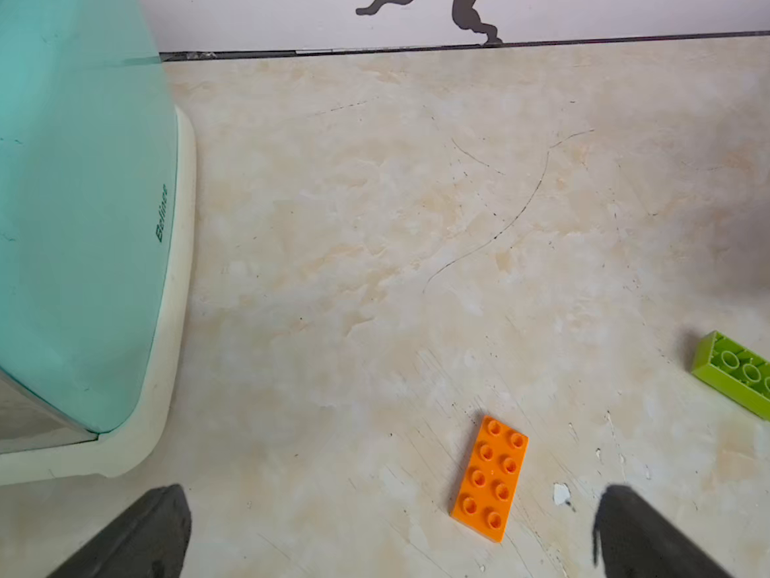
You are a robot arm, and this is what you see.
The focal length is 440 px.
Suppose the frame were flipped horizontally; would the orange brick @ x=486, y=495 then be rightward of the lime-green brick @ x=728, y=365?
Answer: yes
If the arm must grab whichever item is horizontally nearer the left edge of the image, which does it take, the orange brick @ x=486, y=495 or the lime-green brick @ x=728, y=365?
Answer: the orange brick
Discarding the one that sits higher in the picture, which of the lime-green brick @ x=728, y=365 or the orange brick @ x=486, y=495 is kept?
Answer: the orange brick
